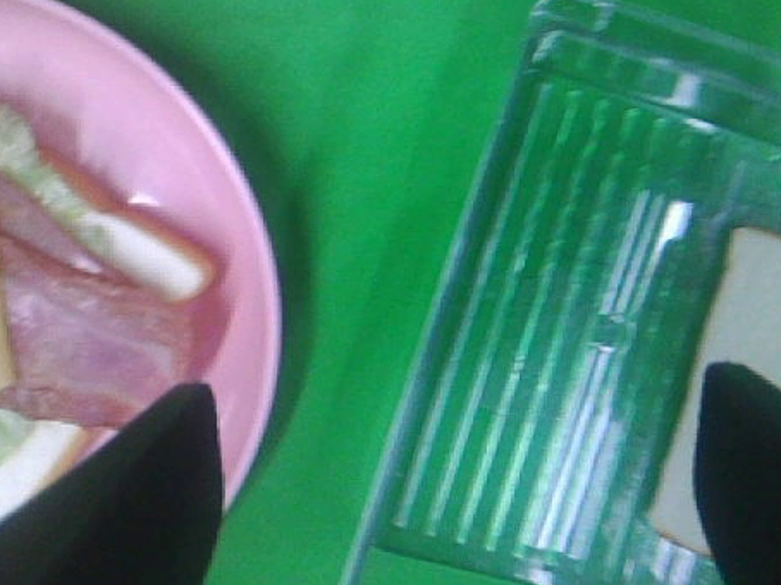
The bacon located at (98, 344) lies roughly 169mm from the fingertips.
